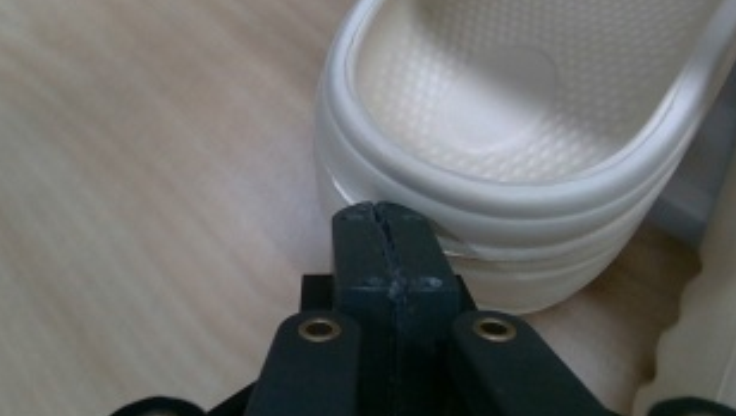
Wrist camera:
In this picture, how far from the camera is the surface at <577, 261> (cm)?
11.3
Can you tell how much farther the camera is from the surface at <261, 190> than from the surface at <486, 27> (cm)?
3.1
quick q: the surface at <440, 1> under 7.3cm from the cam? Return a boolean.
False
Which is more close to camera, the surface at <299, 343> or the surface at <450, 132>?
surface at <299, 343>
